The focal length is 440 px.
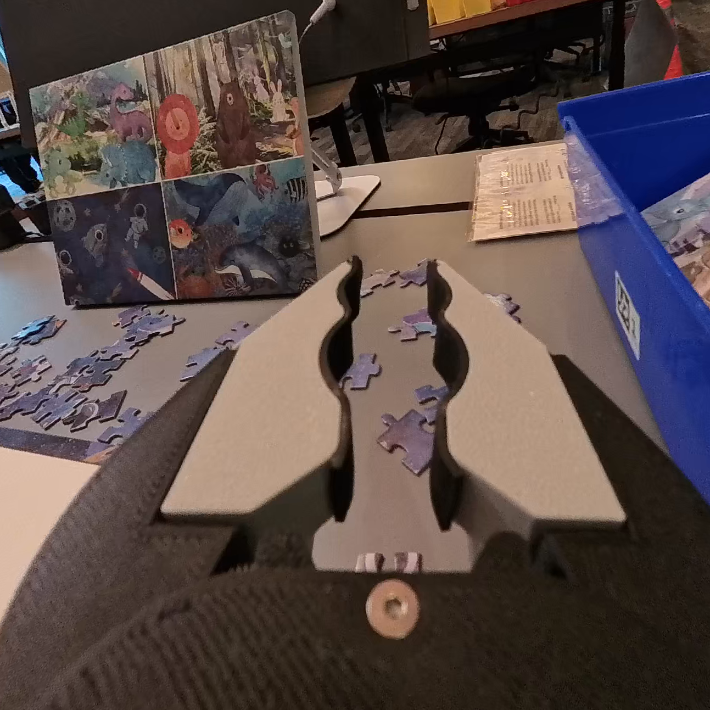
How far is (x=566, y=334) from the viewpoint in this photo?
10.10 inches

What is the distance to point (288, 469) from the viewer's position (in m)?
0.073

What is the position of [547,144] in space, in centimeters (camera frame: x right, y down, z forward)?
(23.6, -25.7, 48.9)

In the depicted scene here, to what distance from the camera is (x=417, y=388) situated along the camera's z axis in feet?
0.860

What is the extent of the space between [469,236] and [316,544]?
0.278 m

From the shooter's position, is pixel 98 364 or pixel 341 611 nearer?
pixel 341 611

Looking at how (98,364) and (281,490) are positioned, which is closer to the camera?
(281,490)

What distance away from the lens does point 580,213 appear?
0.930 ft

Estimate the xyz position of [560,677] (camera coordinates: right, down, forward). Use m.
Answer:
(0.021, 0.032, 0.047)

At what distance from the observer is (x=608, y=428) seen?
7.5cm

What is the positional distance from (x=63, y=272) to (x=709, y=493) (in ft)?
1.828

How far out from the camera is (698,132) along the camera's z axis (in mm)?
257

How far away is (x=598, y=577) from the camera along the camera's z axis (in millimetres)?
58

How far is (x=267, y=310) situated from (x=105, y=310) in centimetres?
20.0

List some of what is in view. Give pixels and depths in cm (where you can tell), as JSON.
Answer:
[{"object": "blue bin", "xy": [697, 375], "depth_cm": 12.3}, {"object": "clear sleeve", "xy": [525, 192]}]

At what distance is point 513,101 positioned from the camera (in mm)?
2988

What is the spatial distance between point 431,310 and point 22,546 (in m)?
0.263

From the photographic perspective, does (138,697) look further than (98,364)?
No
